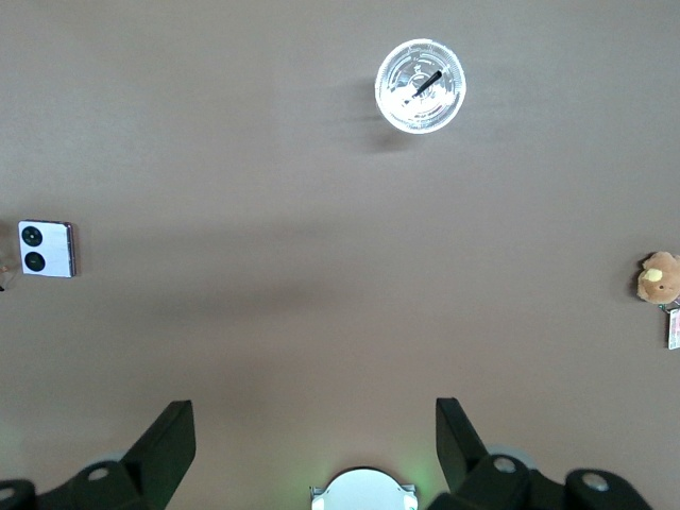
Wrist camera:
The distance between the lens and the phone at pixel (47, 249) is 24.5 inches.
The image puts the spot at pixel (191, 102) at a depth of 23.0 inches.
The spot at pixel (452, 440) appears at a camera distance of 4.9 inches.
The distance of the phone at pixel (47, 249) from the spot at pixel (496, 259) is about 27.0 inches.
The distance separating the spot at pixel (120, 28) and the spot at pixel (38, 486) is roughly 31.6 inches.
